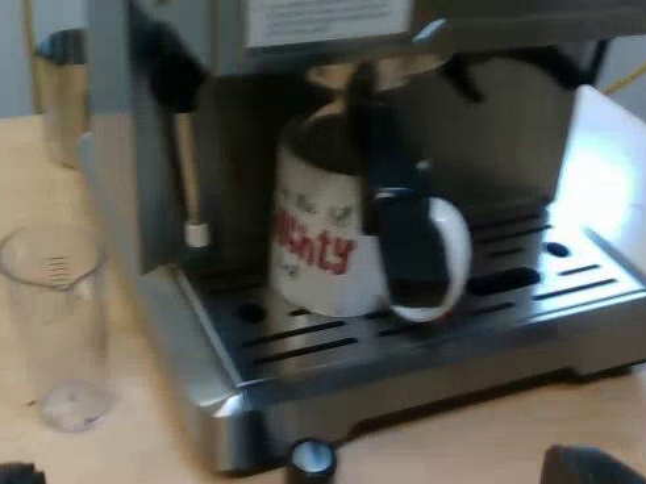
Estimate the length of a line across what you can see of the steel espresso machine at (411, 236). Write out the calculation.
Physical size ≈ 33.6 cm
Opposite edges: (107, 236), (597, 236)
Size in pixels = 597 − 107 = 490 px
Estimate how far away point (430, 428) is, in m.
0.480
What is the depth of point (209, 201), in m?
0.463
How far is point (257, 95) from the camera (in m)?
0.431
